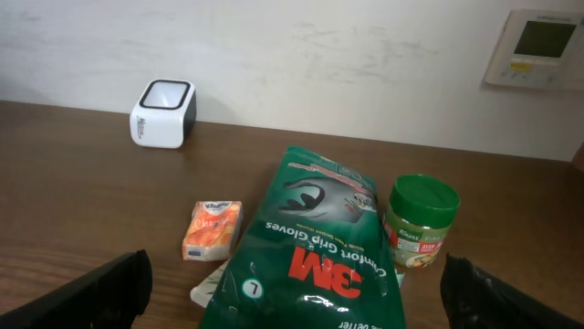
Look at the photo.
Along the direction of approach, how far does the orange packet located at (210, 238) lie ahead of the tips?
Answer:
Around 17.3 centimetres forward.
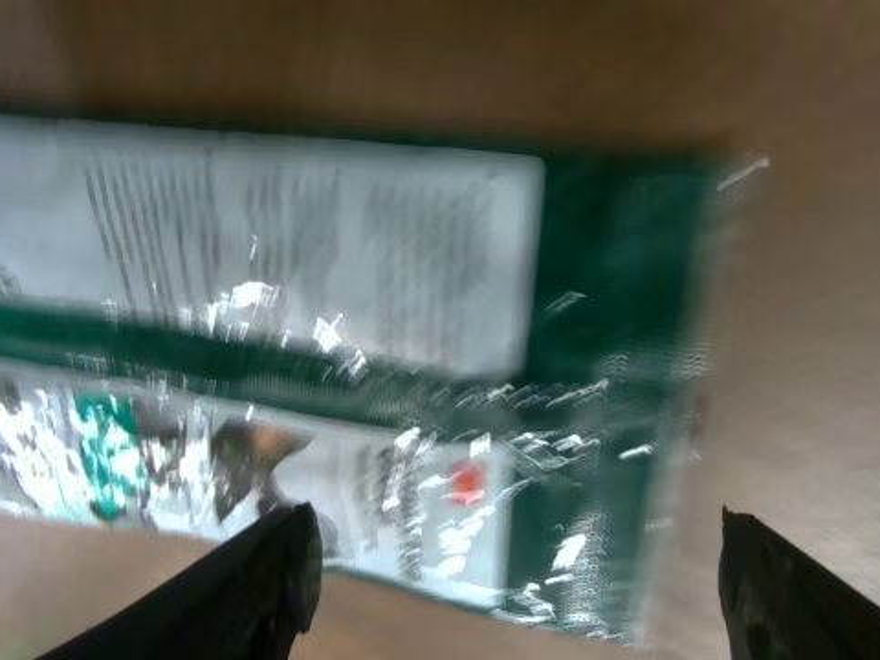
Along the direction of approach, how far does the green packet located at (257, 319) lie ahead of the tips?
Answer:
Around 8.6 centimetres forward.
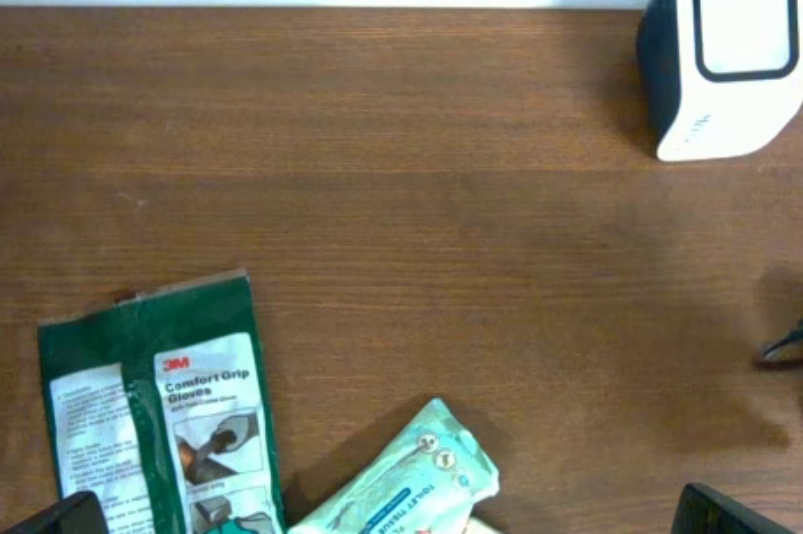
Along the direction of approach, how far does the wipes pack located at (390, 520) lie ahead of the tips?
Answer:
Around 16.7 centimetres forward.
